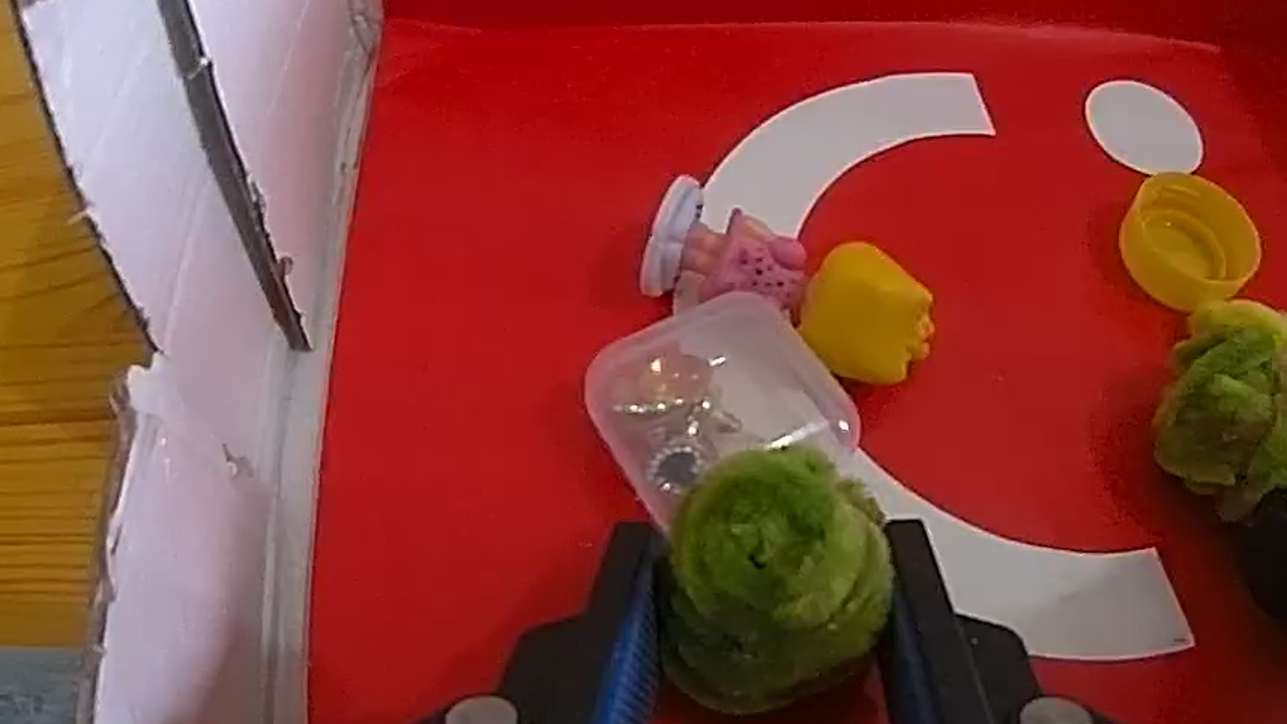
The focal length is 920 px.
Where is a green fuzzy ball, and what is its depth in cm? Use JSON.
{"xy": [780, 564], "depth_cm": 10.2}
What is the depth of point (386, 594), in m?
0.122
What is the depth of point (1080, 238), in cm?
18.6
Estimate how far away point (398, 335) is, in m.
0.149
